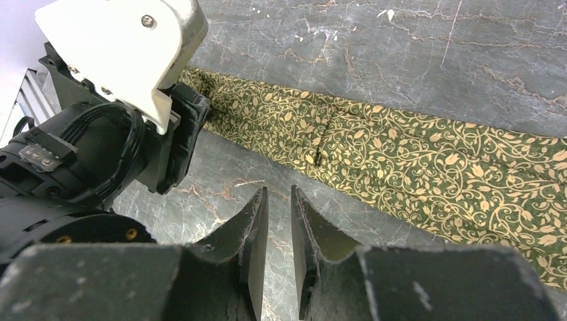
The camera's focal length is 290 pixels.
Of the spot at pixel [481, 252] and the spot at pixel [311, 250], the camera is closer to the spot at pixel [481, 252].
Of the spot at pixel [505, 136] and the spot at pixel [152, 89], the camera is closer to the spot at pixel [152, 89].
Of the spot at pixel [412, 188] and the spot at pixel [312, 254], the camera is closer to the spot at pixel [312, 254].
